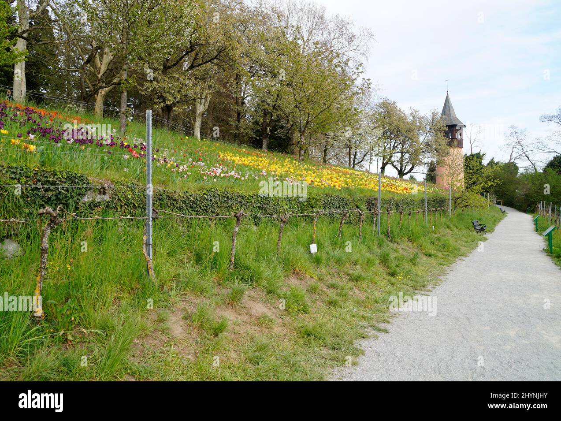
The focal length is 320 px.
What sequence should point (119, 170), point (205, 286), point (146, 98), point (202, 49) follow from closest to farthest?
point (205, 286) < point (119, 170) < point (202, 49) < point (146, 98)

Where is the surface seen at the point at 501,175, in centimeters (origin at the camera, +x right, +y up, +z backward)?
(4107, 648, -5858)

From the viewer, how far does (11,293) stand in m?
2.92

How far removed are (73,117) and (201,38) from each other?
38.2ft

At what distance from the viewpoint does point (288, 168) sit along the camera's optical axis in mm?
13341

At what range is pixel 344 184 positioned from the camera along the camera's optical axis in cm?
1266

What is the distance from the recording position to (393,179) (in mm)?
25257

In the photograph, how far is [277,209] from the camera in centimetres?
752

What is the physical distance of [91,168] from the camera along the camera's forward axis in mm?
4824

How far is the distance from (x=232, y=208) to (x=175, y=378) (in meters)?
3.76

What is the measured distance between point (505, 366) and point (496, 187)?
223ft

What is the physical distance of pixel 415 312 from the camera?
5.65 meters

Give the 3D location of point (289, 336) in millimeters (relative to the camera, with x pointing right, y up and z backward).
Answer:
(126, -1692, -4253)

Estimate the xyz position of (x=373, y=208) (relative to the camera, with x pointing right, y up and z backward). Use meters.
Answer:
(3.30, 0.06, -11.21)

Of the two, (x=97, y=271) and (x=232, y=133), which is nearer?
(x=97, y=271)

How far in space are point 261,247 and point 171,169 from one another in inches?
101

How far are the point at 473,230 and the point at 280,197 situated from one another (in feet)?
49.1

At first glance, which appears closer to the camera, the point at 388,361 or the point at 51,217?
the point at 51,217

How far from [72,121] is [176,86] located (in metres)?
9.83

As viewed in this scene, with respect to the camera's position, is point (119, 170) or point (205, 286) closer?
point (205, 286)

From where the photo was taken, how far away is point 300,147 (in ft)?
68.5

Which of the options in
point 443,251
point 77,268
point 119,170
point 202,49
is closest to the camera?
point 77,268
